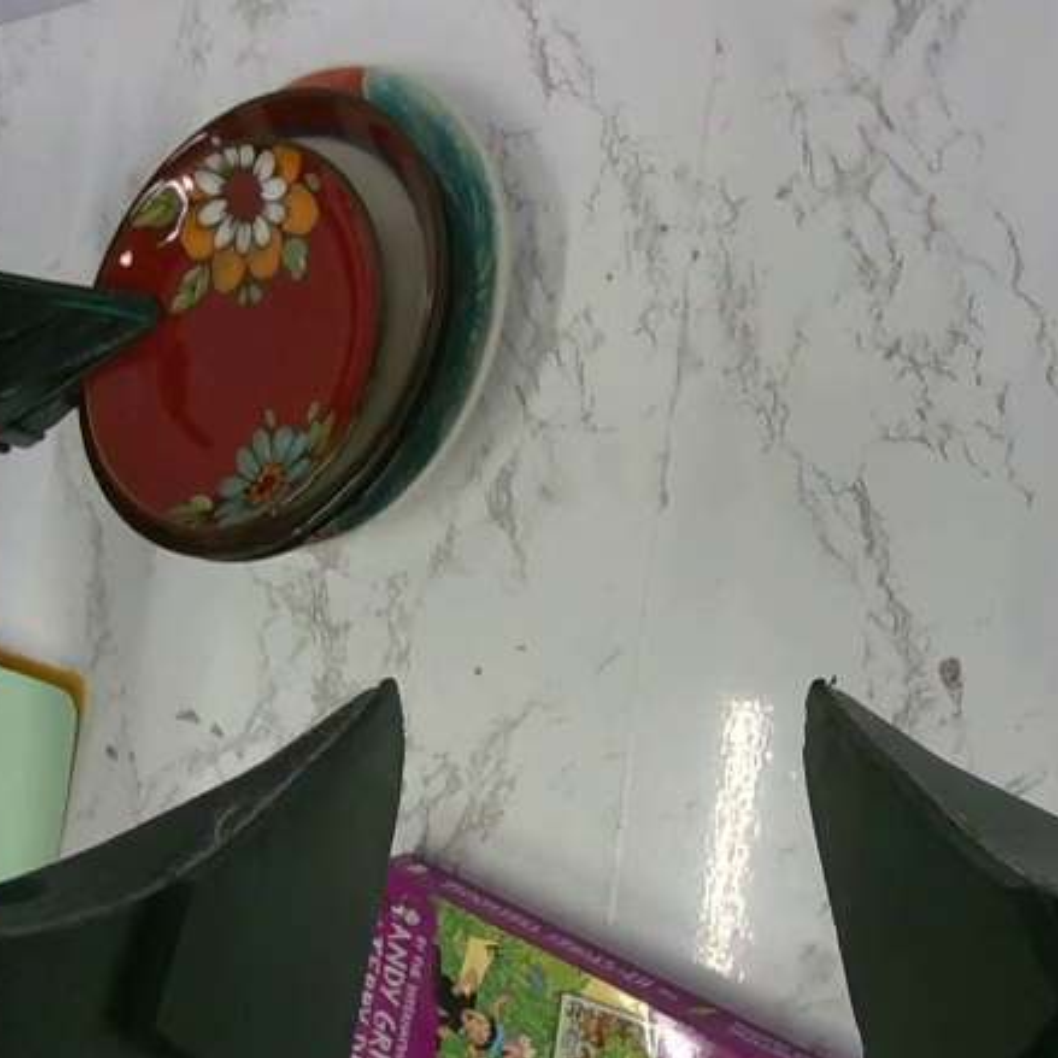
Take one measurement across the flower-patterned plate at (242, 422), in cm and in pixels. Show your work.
Real span: about 19.9 cm
Opposite edges: (237, 556), (296, 92)
Apparent span = sqrt((296 - 237)^2 + (556 - 92)^2) = 468 px
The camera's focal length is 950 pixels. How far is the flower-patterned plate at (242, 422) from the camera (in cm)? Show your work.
Distance from the camera = focal length * real span / apparent span = 950 * 19.9 / 468 = 40.4 cm
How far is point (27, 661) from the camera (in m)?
0.53
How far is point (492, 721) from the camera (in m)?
0.38
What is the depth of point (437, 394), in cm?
36.0
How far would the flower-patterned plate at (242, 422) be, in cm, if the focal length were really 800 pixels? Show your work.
Distance from the camera = focal length * real span / apparent span = 800 * 19.9 / 468 = 34.0 cm
